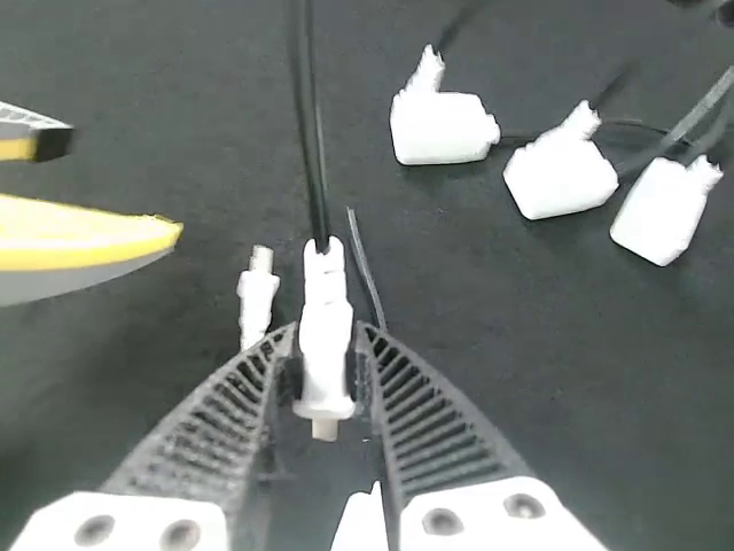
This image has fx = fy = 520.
additional distance the point at [646, 55] beyond the white two-prong plug seen at [327, 301]	21 centimetres.
the point at [322, 47] z distance from camera	33 centimetres.
the point at [273, 195] camera range	27 centimetres.
the point at [106, 429] depth value	21 centimetres.
which farther the point at [232, 294] vs the point at [87, 242]	The point at [232, 294].
the point at [649, 177] depth (from camera)	27 centimetres.
